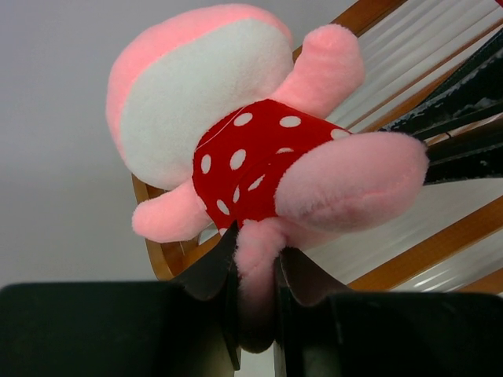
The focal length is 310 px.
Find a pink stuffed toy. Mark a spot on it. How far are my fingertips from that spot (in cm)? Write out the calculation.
Where the fingertips would meet: at (257, 228), depth ≈ 14.9 cm
Pink stuffed toy: at (215, 118), depth ≈ 13.5 cm
Forward = object depth - fingertip depth = 13.5 - 14.9 = -1.4 cm
Right of the fingertips ≈ -1.8 cm
Down from the fingertips ≈ -5.0 cm
Total distance = sqrt(forward^2 + right^2 + down^2) = sqrt((-1.4)^2 + (-1.8)^2 + (-5.0)^2) = 5.5 cm
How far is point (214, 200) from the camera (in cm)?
13.1
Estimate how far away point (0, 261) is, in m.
0.364
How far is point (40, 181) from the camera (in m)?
0.338
